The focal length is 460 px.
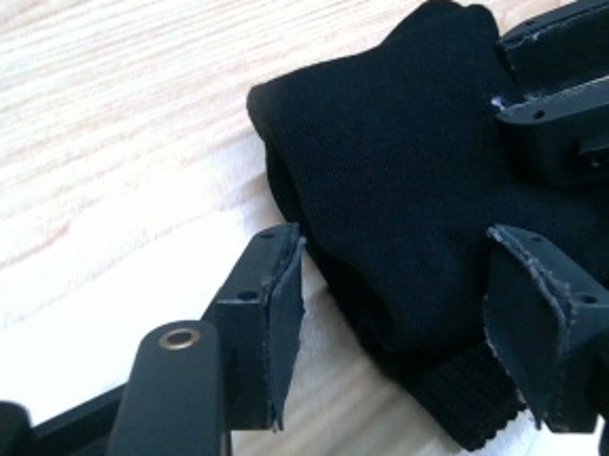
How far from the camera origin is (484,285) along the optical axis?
0.092 meters

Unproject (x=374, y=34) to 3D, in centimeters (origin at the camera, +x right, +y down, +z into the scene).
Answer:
(2.7, -7.5, 17.8)

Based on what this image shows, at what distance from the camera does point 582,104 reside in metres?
0.088

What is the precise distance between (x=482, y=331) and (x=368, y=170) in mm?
41

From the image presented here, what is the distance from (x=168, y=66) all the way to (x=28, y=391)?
0.105 metres

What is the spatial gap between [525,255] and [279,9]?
14.4cm

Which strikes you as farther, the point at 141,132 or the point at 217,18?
the point at 217,18

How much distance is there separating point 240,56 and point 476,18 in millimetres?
79

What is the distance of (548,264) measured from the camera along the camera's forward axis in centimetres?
7.4

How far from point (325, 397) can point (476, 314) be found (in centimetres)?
3.9

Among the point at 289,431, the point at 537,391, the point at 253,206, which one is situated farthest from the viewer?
the point at 253,206

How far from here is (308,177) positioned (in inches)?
3.84

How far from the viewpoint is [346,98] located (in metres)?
0.114

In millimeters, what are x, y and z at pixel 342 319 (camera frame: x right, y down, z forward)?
(10, 23, 113)

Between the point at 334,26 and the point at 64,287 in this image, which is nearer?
the point at 64,287

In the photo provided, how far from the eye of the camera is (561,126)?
0.296 ft

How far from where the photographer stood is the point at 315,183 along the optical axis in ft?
0.319

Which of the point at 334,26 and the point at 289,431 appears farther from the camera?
the point at 334,26

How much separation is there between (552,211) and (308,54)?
0.106 metres

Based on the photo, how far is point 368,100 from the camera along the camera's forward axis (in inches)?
4.48

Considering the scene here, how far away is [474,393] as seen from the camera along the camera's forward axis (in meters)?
0.094

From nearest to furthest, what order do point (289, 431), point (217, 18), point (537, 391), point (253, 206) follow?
point (537, 391) < point (289, 431) < point (253, 206) < point (217, 18)

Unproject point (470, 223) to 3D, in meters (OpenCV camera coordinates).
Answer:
(0.035, -0.001, 0.094)
